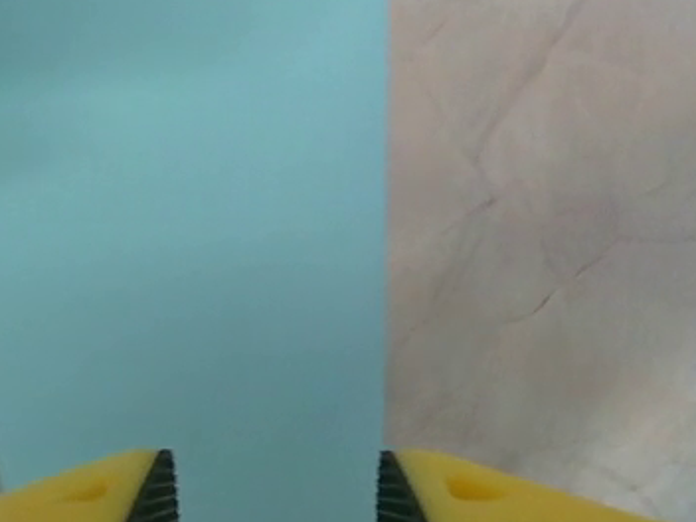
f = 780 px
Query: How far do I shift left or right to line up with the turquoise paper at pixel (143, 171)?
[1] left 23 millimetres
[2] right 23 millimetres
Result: 1
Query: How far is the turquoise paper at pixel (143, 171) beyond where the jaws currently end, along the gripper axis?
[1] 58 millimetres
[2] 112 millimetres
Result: 1
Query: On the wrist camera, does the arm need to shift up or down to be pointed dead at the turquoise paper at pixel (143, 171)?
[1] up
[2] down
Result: 1
